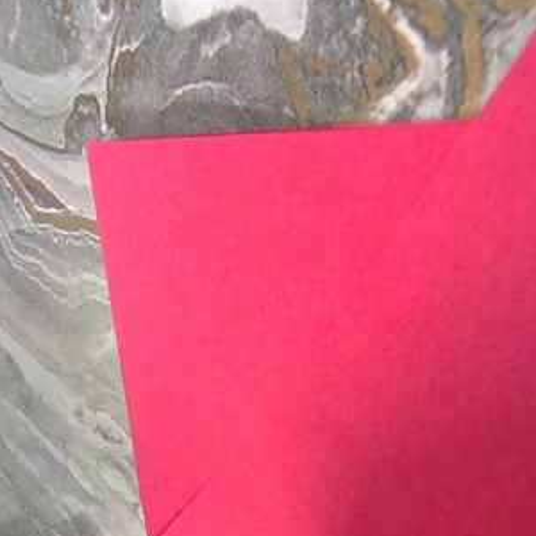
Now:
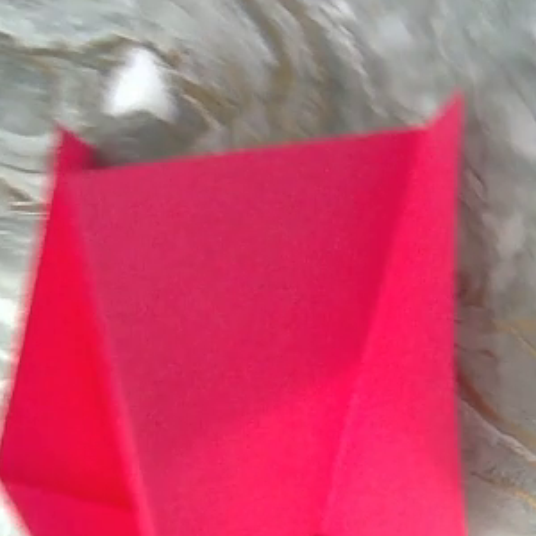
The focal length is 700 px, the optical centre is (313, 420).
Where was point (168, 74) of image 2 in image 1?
out of view
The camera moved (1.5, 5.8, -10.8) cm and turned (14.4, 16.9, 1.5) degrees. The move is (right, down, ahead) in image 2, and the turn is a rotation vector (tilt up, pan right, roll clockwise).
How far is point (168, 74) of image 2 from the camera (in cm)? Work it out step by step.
Same point in image 1: out of view, so can't triangulate
Depth by eye ~ 17.7 cm
